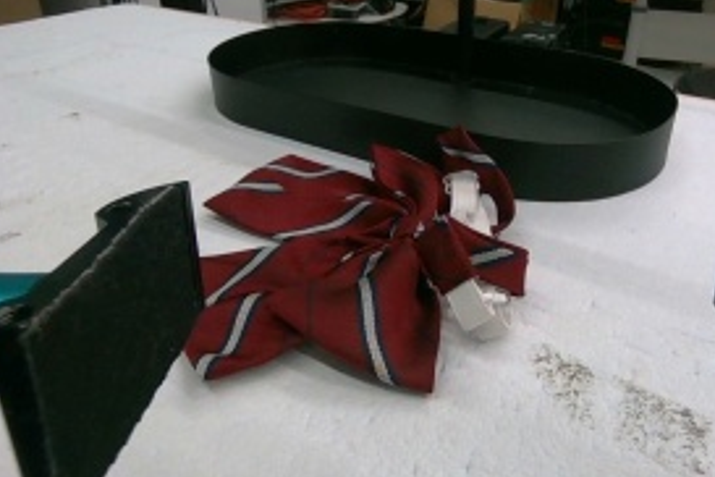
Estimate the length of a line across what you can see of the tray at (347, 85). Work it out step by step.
Real size ~ 25.2 cm
Edges: (212, 75), (666, 143)
Apparent size = sqrt((666 - 212)**2 + (143 - 75)**2) = 459 px
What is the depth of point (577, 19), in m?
2.720
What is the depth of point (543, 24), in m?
1.925
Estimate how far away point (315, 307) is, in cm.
17.7
